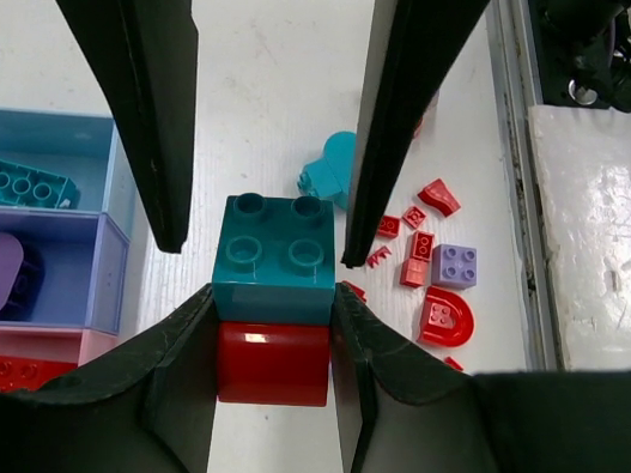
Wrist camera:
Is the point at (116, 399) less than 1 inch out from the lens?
no
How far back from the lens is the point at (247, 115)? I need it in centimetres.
Around 41.8 centimetres.
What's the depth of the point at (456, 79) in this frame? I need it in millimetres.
Estimated at 464 millimetres.
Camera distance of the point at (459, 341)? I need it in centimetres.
Depth: 37.6 centimetres.
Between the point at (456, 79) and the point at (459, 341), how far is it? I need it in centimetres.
The distance is about 25.3 centimetres.
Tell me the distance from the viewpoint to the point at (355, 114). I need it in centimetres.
The point at (355, 114) sits about 43.6 centimetres away.
